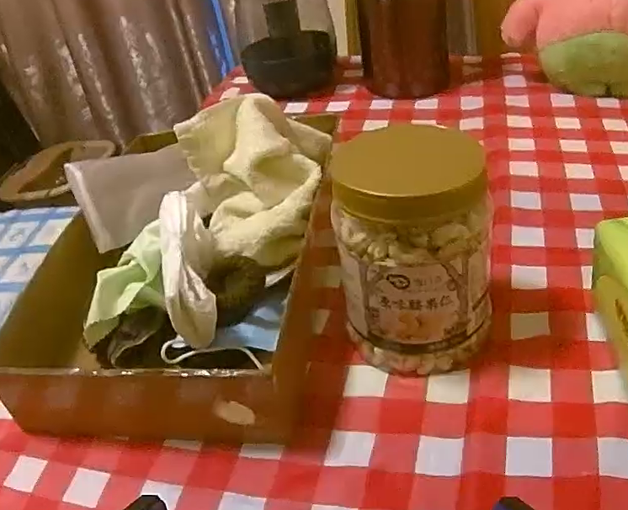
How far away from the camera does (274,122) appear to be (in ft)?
1.767

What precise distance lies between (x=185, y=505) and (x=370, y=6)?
1.978 feet

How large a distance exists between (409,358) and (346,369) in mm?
47

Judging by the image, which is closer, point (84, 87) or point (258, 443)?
point (258, 443)

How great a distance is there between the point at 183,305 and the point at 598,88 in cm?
55.4

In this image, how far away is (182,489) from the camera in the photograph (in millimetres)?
356

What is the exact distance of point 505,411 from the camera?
36.2cm

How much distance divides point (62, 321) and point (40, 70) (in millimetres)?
1970

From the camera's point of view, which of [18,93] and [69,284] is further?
[18,93]

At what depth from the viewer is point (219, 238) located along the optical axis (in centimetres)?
47.7

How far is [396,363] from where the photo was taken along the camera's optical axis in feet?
1.320

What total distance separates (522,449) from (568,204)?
269 mm

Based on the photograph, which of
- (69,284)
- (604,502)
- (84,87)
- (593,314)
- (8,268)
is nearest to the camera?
(604,502)

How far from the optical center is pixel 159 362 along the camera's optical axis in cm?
43.4

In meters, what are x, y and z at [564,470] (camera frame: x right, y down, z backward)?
(0.141, 0.117, -0.318)

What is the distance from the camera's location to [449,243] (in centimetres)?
35.1

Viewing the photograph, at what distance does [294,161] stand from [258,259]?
0.090 m

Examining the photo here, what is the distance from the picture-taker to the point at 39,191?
1998 millimetres

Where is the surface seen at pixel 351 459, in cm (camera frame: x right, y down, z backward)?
(2.2, 12.0, -35.7)

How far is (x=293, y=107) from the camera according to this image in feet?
2.588

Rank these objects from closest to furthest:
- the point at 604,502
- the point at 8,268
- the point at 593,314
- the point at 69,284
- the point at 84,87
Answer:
1. the point at 604,502
2. the point at 593,314
3. the point at 69,284
4. the point at 8,268
5. the point at 84,87

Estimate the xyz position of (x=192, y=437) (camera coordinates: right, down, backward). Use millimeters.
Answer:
(-78, 114, -383)
